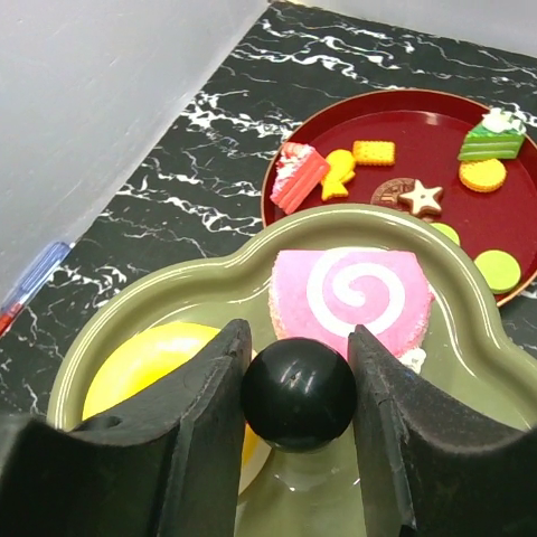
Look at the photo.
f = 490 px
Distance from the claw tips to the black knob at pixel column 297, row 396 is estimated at 0.037 metres.
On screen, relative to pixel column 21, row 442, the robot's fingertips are higher.
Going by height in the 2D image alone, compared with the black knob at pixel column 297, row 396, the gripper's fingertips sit higher.
